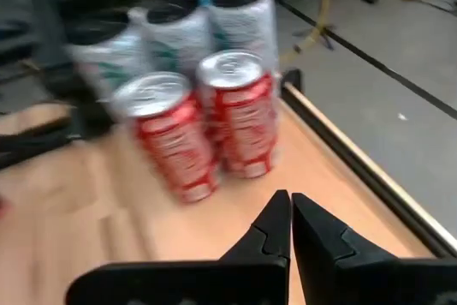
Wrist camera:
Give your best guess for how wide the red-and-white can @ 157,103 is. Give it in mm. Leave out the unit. 51
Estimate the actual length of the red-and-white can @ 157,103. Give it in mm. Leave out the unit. 122
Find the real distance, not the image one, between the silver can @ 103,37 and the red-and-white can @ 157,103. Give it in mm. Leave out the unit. 65
